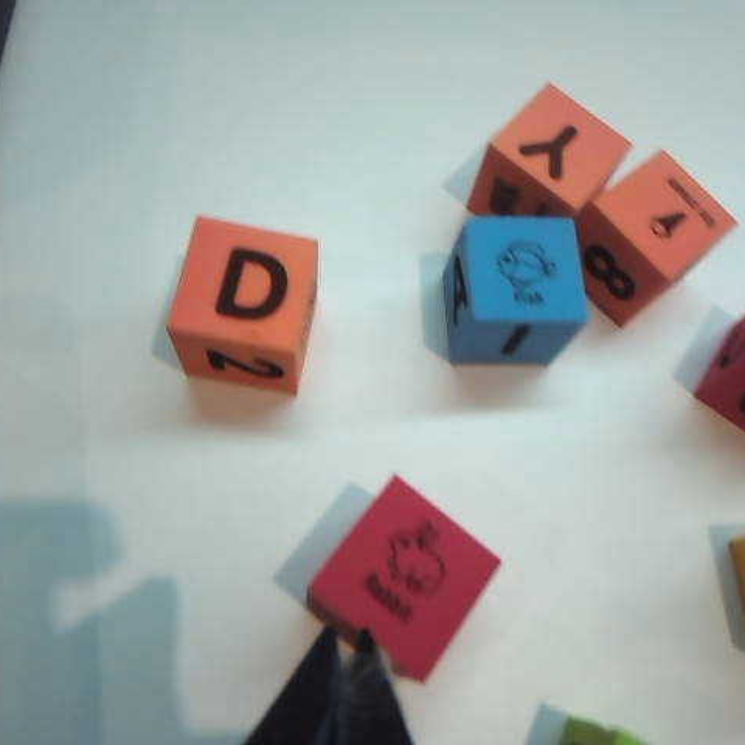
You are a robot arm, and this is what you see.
Imagine arms parked at each side of the frame. Which arm, left or right, would need to stretch less to reach the orange block @ (242,303)?
left

A sideways reach starts at the red block @ (404,576) and ends at the orange block @ (242,303). Which image direction is that, right or left?
left

